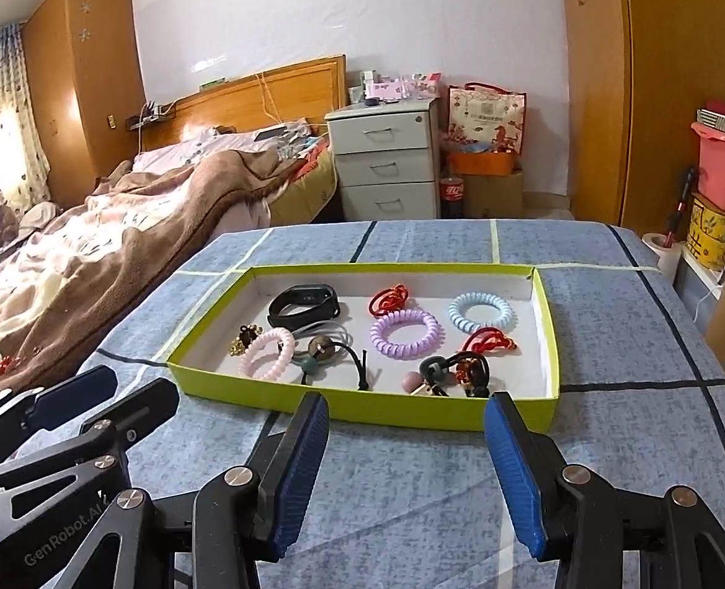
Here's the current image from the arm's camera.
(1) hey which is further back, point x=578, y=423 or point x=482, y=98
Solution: point x=482, y=98
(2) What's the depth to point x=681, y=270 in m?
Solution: 0.82 m
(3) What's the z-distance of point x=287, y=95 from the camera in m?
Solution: 1.71 m
